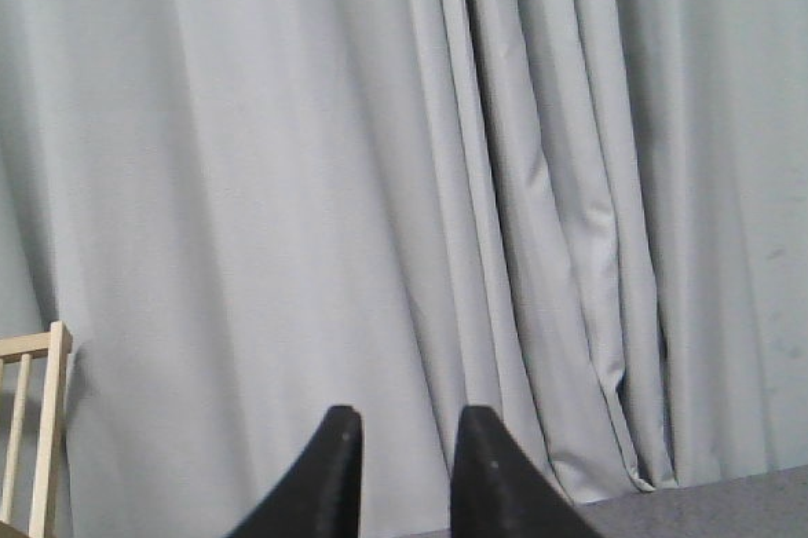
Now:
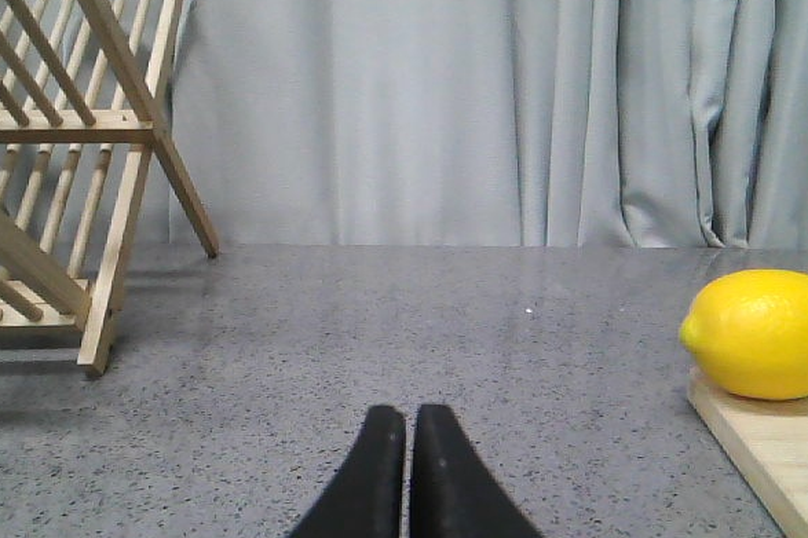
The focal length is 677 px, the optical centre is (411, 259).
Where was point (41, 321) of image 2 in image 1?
out of view
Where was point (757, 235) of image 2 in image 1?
[684, 474]
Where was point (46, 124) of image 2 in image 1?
out of view
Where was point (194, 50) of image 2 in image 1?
[85, 402]
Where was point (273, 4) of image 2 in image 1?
[166, 340]
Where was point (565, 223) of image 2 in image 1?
hidden
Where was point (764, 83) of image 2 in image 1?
[659, 339]
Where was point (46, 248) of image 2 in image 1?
out of view
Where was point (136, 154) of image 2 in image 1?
out of view
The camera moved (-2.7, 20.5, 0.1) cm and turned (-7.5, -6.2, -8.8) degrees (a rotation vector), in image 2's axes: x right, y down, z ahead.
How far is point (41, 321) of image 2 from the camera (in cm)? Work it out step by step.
Match in image 1: out of view, so can't triangulate
Depth ~ 40.6 cm
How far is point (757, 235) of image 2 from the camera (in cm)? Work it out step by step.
Match in image 1: (684, 474)
Lens distortion: small
Corrected for the turn = (684, 474) rotated by (7.5, 6.2, 8.8) degrees = (730, 433)
Disparity in y = 433 - 235 = 198 px
Pixels from centre = 433 - 259 = 174 px
Depth = (focal length * move down - pixels from centre * move ahead) / disparity = (677 * 20.5 - 174 * 0.1) / 198 = (13878.5 - 17.4) / 198 = 13861.1 / 198 = 70.0 cm
